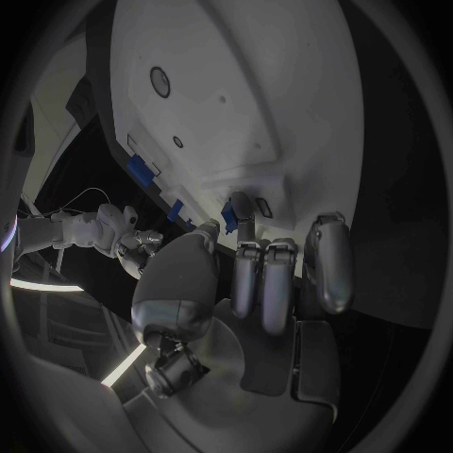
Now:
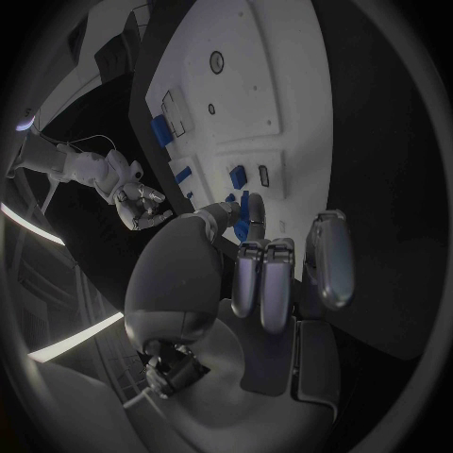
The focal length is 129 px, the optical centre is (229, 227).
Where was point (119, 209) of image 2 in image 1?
[122, 262]
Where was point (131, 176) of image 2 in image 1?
[126, 225]
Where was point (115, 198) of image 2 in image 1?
[116, 253]
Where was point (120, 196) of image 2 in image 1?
[120, 250]
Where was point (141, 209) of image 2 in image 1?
[144, 254]
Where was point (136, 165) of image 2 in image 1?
[128, 211]
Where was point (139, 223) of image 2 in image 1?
[145, 270]
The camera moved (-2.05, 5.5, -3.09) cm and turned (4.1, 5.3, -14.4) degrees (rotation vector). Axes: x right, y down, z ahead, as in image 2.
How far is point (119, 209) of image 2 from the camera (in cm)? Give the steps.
Same point in image 1: (122, 262)
Lens distortion: too large to triangulate
Depth ≈ 26.1 cm
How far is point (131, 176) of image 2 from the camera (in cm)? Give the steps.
Same point in image 1: (126, 225)
Lens distortion: too large to triangulate
Depth ≈ 29.6 cm
